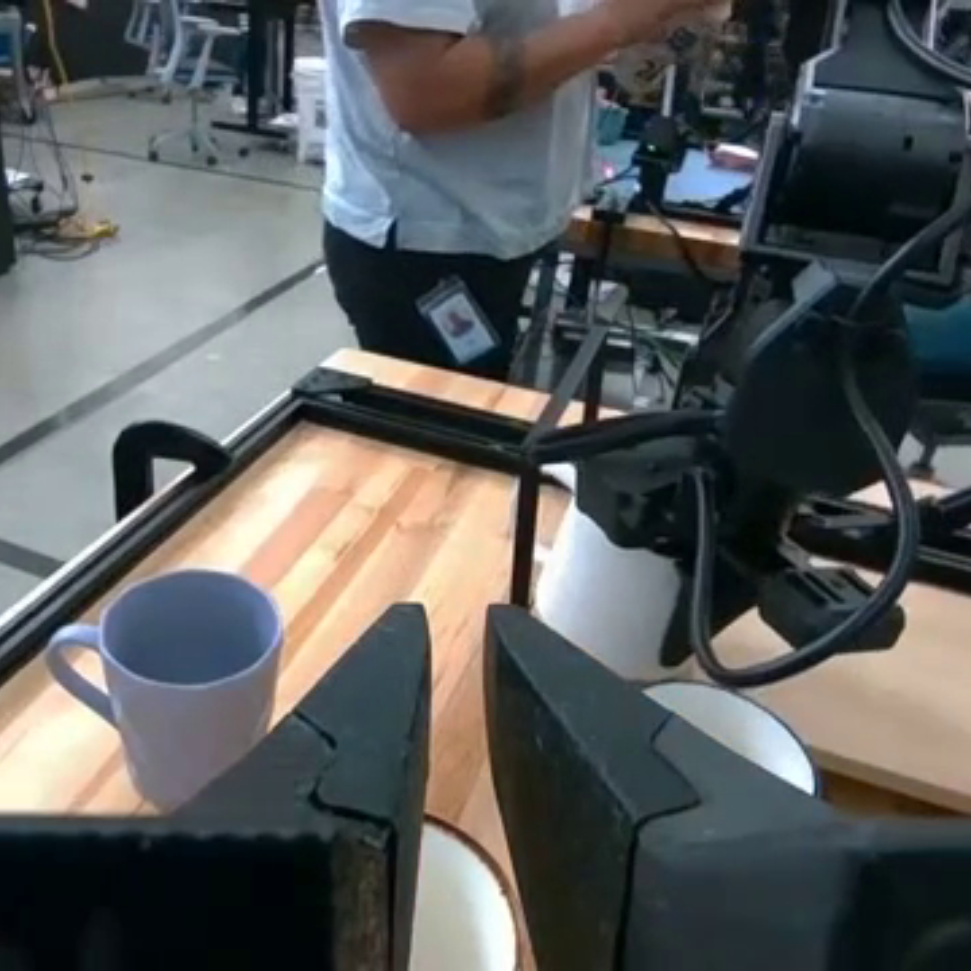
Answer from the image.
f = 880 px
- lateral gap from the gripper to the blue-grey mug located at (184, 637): 11.8 centimeters to the left.
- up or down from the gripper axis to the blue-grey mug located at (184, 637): Down.
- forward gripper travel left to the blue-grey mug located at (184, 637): 31.3 centimeters.
